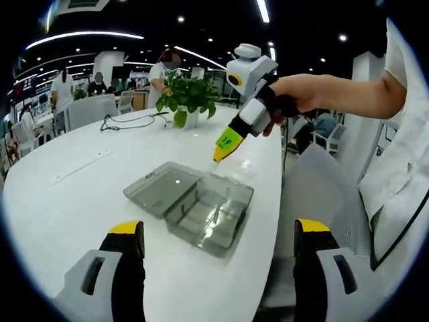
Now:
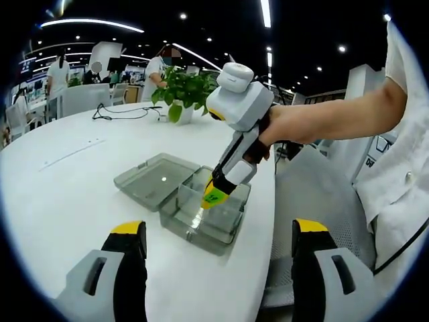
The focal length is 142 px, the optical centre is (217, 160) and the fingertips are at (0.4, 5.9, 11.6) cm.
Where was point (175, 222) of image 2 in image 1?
[180, 228]
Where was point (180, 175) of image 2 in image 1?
[185, 182]
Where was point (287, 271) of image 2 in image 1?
[290, 271]
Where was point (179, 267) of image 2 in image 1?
[183, 270]
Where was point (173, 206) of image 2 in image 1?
[179, 213]
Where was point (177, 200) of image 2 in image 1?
[182, 207]
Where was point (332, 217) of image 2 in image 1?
[335, 217]
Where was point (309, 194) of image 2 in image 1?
[314, 194]
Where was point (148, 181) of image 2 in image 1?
[155, 190]
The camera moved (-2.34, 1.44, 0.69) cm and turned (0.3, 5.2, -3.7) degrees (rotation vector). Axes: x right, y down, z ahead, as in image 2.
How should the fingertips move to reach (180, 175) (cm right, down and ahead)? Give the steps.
In image 1: (185, 182)
Lens distortion: small
Corrected for the turn = (185, 182) rotated by (-0.3, -5.2, 3.7) degrees = (170, 181)
Shift in x = 170 - 180 = -10 px
Pixels from centre = 170 - 217 = -47 px
Depth = (focal length × move right - pixels from centre × move ahead) / shift = (142 × (-2.34) - (-47) × 0.69) / (-10) = (-332.28 - (-32.43)) / (-10) = -299.85 / (-10) = 30.0 cm
Right of the camera ≈ -8.1 cm
Down from the camera ≈ 3.3 cm
Offset = (right, down, depth) - fingertips = (-8.1, 3.3, 30.0) - (0.4, 5.9, 11.6) = (-8.5, -2.6, 18.4) cm
Would the fingertips close on that exact spot? no
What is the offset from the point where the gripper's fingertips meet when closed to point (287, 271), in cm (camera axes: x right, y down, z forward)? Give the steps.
In image 1: (290, 271)
Lens distortion: too large to triangulate
Depth ≈ 15.0 cm
Right of the camera ≈ 11.1 cm
Down from the camera ≈ 17.5 cm
Offset = (right, down, depth) - fingertips = (11.1, 17.5, 15.0) - (0.4, 5.9, 11.6) = (10.7, 11.6, 3.4) cm
Would the fingertips close on that exact spot? no
